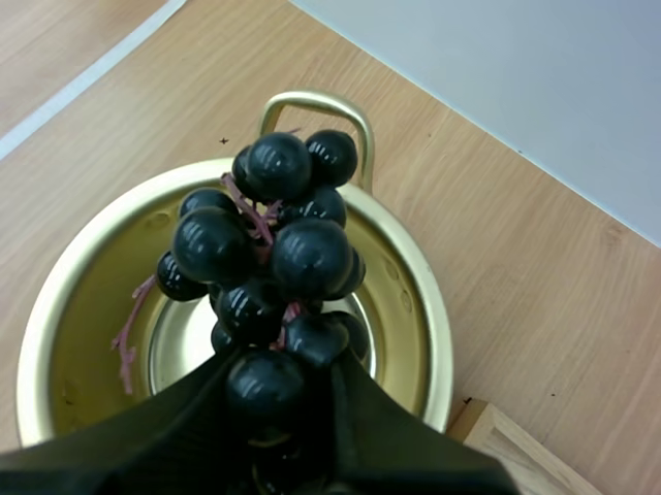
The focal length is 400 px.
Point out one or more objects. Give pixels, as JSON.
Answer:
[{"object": "grapes", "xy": [270, 259]}]

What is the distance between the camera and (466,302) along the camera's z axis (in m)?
0.233

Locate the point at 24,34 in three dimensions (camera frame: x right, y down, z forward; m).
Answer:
(-0.215, -0.151, 0.277)

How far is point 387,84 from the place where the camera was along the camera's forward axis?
10.81 inches

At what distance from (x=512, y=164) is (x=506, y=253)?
6.1 cm

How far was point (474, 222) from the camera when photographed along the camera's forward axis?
0.247 meters

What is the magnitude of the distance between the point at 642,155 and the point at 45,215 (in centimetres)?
37.2

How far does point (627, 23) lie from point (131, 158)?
35.7 cm

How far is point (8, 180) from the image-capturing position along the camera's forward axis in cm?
24.6

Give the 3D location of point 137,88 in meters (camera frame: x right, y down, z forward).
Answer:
(-0.132, -0.111, 0.268)

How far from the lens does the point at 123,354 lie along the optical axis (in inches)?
7.64

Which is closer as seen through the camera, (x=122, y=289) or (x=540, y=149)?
(x=122, y=289)

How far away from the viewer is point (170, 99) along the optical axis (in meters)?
0.266

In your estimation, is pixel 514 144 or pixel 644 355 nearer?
pixel 644 355

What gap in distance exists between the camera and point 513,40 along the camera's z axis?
0.280 meters

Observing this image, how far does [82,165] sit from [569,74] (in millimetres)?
327

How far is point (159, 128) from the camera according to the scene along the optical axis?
0.852 feet

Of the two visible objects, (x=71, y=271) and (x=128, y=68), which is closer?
(x=71, y=271)
